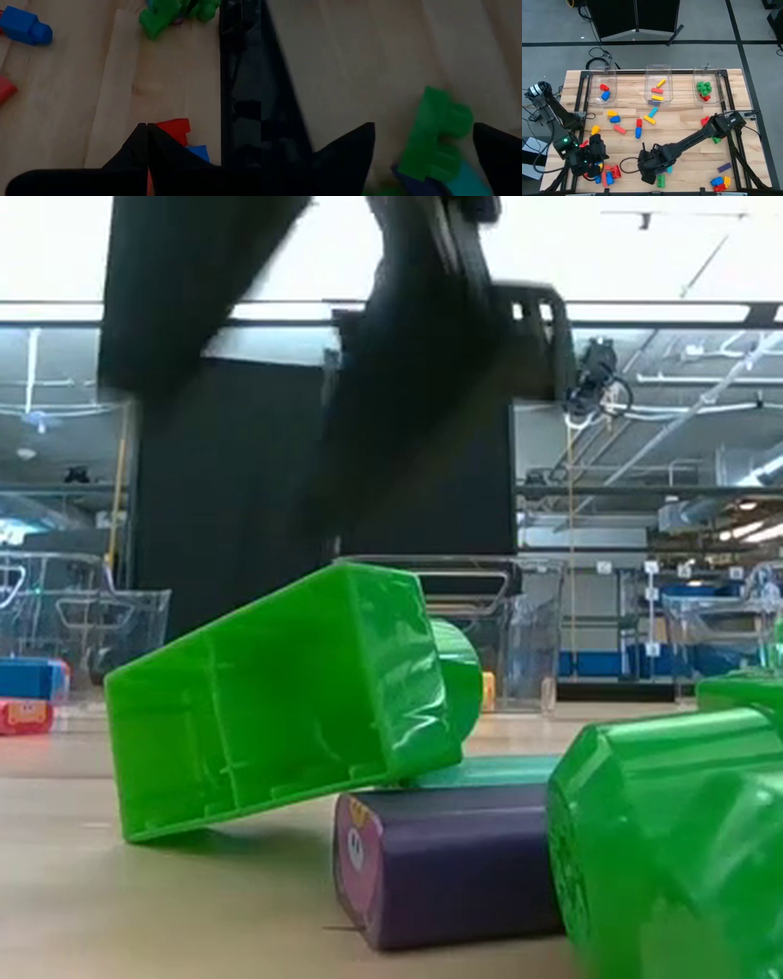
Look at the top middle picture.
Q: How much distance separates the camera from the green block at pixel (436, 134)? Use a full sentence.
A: The green block at pixel (436, 134) has a depth from the camera of 12.8 cm.
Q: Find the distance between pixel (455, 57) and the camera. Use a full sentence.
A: The z-distance from the camera to pixel (455, 57) is 15.8 cm.
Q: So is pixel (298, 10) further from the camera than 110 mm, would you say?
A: yes
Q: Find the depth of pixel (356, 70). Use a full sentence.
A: In camera coordinates, pixel (356, 70) has a depth of 18.4 cm.
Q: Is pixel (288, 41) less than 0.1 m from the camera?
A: no
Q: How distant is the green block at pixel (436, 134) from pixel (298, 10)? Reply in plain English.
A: Straight-line distance, pixel (298, 10) to the green block at pixel (436, 134): 18.5 cm.
